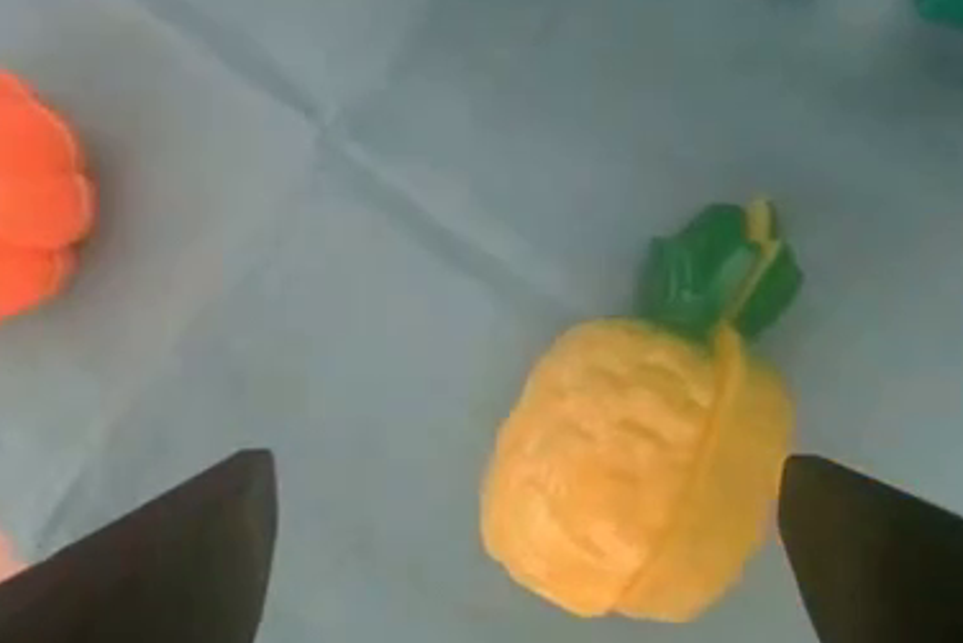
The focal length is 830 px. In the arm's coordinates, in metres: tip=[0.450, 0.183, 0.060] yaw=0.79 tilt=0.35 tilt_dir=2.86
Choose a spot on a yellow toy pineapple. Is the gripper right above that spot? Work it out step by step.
Yellow toy pineapple: at (649, 431)
Spot straight below the gripper: (560, 450)
Offset right in the picture ≈ 0.013 m
Offset up in the picture ≈ 0.003 m
Picture right, in the arm's axes = (cos(yaw), sin(yaw)) = (cos(0.79), sin(0.79)) = (0.704, 0.710)
Picture up, in the arm's axes = (-sin(yaw), cos(yaw)) = (-0.710, 0.704)
Move = offset right × picture right + offset up × picture up = 0.013 × (0.704, 0.710) + 0.003 × (-0.710, 0.704) = (0.007, 0.011) m
Target = tip + move = (0.450, 0.183) + (0.007, 0.011) = (0.457, 0.194) m
Distance to move = √(0.007² + 0.011²) = 0.013 m
Lined up (within 0.02 m)? 0.013 < 0.02, so yes
